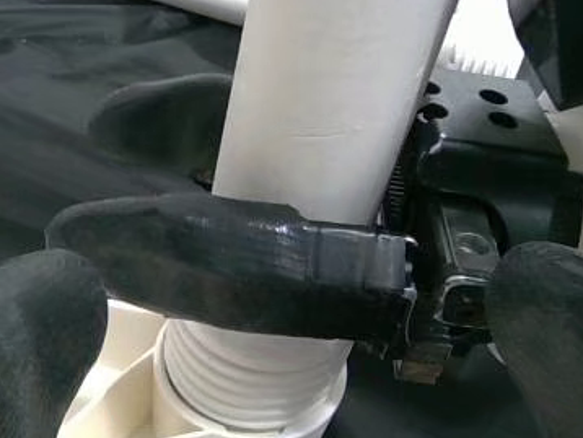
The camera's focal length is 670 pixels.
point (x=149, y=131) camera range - 18.7 cm.
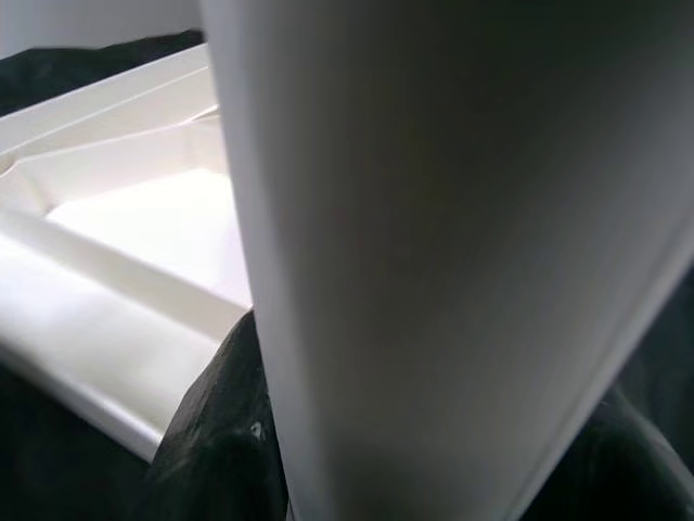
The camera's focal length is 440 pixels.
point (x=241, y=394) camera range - 6.2 cm.
